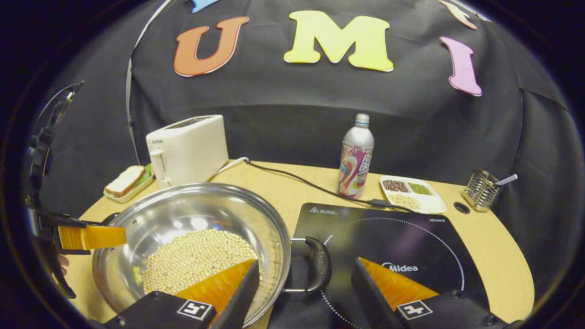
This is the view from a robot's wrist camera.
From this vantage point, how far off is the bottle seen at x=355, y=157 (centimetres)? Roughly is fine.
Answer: 36
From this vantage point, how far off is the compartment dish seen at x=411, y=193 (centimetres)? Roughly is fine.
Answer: 41
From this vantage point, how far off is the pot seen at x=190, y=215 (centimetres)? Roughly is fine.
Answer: 27
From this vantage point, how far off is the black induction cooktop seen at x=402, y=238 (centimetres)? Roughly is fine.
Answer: 24
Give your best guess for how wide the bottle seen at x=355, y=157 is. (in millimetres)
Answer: 63
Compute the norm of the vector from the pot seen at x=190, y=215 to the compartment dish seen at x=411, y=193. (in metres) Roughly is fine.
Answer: 0.47
